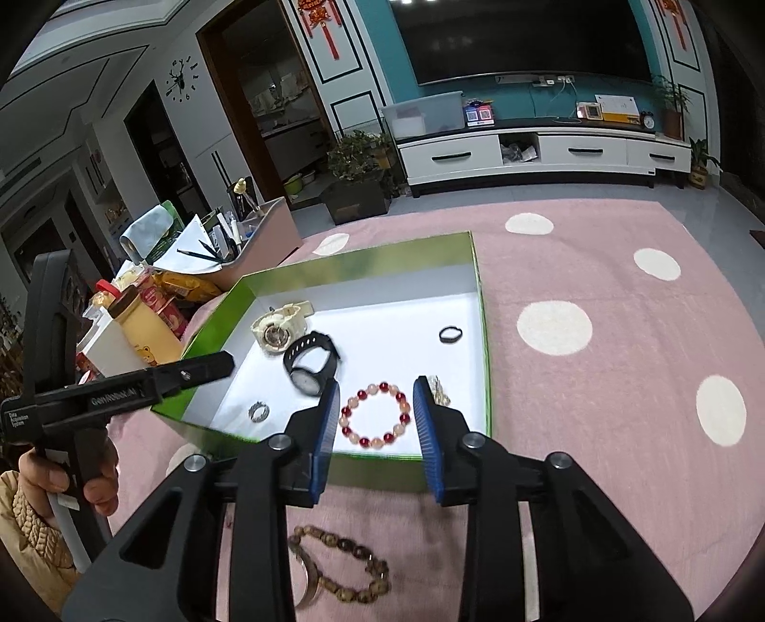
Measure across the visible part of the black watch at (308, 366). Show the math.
Actual size ≈ 4.8 cm
Endpoints: (289, 377), (337, 352)
Apparent size = √((337 − 289)² + (377 − 352)²) = 54 px
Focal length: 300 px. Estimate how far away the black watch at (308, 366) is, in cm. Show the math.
Distance = focal length × actual size / apparent size = 300 × 4.8 / 54 = 26.7 cm
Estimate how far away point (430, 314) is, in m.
0.293
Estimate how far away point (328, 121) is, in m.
1.810
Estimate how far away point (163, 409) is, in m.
0.210
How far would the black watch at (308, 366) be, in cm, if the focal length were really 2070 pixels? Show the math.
Distance = focal length × actual size / apparent size = 2070 × 4.8 / 54 = 184.0 cm
